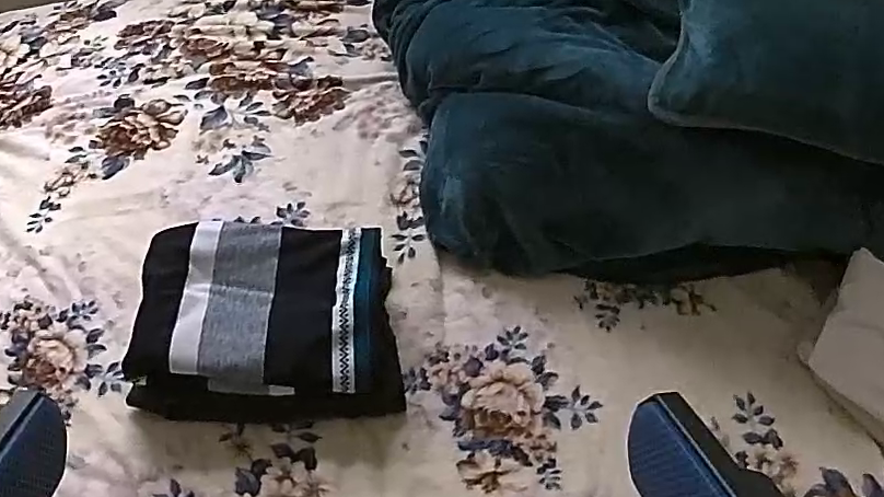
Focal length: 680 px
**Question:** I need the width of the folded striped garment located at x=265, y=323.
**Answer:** 278 millimetres

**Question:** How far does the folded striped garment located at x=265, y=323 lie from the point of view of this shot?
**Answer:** 706 millimetres

